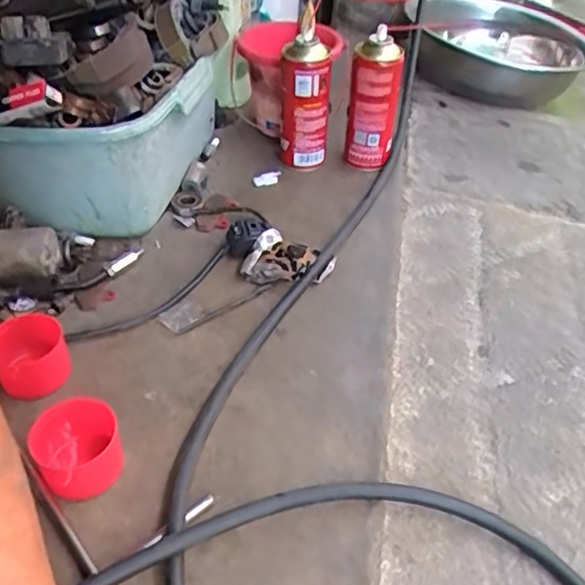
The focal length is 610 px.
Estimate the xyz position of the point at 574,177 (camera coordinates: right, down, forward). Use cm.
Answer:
(43.5, -17.7, 93.8)

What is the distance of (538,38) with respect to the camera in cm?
125.1

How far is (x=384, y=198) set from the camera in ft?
2.759

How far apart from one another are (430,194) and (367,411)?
42.0cm

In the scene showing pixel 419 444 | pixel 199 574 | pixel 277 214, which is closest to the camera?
pixel 199 574

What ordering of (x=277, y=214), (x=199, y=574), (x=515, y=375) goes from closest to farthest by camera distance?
(x=199, y=574), (x=515, y=375), (x=277, y=214)

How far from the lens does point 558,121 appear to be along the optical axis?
1065 millimetres

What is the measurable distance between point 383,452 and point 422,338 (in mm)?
156

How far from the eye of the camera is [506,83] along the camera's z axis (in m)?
1.060

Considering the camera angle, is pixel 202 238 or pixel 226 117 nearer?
pixel 202 238

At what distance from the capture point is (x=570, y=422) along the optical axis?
23.31 inches

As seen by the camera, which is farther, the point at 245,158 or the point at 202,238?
the point at 245,158

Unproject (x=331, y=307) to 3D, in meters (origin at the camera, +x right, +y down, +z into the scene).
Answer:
(0.043, 0.017, 0.665)

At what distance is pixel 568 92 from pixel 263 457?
1.052 m

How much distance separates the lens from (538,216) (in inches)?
33.99

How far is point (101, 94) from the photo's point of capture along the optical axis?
655 millimetres

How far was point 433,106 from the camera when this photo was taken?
106.8cm

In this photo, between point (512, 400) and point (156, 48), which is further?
point (156, 48)

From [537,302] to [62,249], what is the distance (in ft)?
1.810

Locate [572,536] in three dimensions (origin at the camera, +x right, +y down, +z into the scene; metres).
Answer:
(0.234, 0.203, 0.506)

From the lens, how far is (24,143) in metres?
0.625

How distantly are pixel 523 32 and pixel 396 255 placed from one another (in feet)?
2.724

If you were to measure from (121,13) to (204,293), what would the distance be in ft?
1.070
